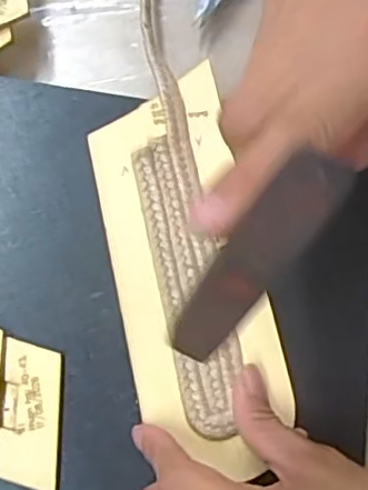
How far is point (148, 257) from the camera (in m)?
0.313
